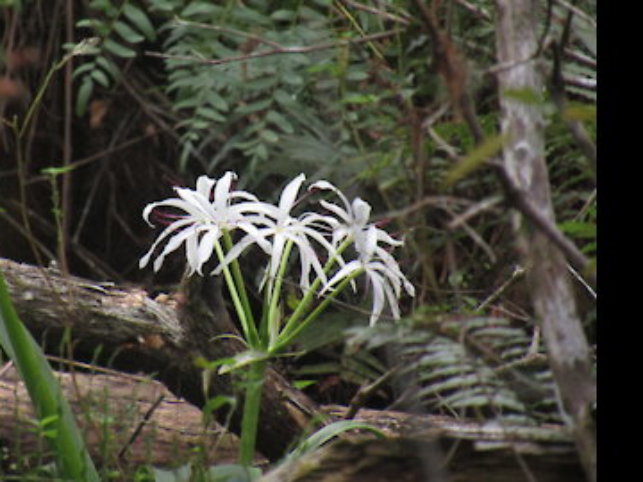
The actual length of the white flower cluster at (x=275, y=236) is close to 0.3m.
